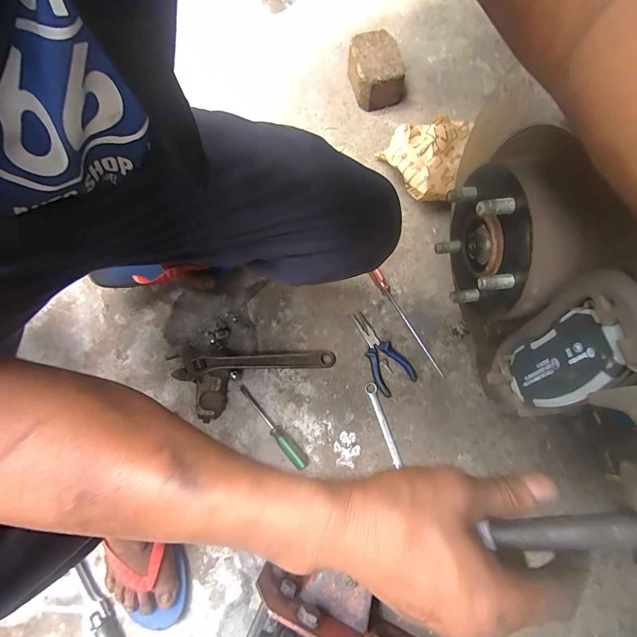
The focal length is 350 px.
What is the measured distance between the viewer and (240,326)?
67.1 cm

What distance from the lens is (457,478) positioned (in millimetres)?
195

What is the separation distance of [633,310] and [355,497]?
187 millimetres

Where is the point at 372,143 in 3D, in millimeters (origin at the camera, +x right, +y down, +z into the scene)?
(126, -409, 818)

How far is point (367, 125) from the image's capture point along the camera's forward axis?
0.827 metres

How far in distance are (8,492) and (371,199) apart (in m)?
0.386

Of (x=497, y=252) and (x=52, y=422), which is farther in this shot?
(x=497, y=252)

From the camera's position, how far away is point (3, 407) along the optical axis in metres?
0.178

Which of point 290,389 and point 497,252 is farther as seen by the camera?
point 290,389

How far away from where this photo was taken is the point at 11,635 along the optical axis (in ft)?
1.753

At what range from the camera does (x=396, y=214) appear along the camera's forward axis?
1.339 feet

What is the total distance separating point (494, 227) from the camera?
0.954ft

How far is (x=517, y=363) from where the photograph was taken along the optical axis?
1.030 ft

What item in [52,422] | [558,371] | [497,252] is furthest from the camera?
[497,252]

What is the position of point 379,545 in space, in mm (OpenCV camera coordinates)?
(31, 116, 179)

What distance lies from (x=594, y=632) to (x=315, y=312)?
25.39 inches

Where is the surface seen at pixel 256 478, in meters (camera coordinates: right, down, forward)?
(-0.034, 0.087, 0.190)

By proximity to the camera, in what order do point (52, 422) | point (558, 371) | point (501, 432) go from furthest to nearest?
point (501, 432)
point (558, 371)
point (52, 422)

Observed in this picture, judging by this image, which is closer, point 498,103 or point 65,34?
point 65,34

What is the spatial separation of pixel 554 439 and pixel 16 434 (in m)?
0.700

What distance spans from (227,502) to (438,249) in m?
0.300

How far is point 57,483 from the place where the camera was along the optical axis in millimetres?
172

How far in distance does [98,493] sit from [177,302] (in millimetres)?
563
